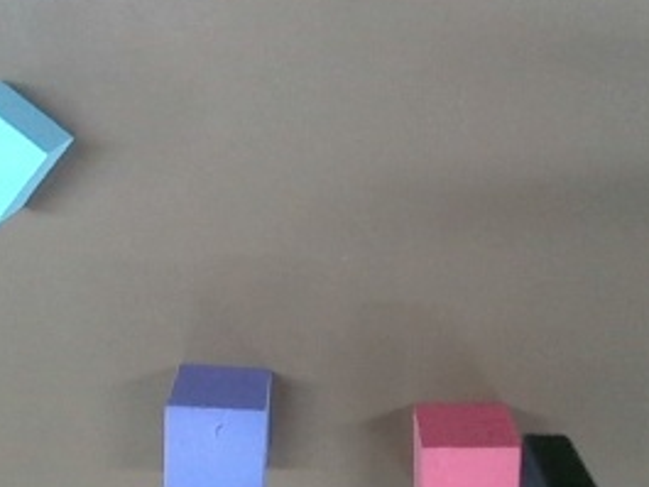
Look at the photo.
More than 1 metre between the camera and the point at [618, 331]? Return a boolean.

False

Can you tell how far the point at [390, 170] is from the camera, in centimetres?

Roughly 60.2 centimetres.

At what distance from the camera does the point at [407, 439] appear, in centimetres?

Roughly 65.3 centimetres.

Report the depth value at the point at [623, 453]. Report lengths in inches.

Roughly 25.8 inches.

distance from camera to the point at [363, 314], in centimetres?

Roughly 62.9 centimetres.

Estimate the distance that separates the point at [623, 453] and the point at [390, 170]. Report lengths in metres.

Roughly 0.249 metres.

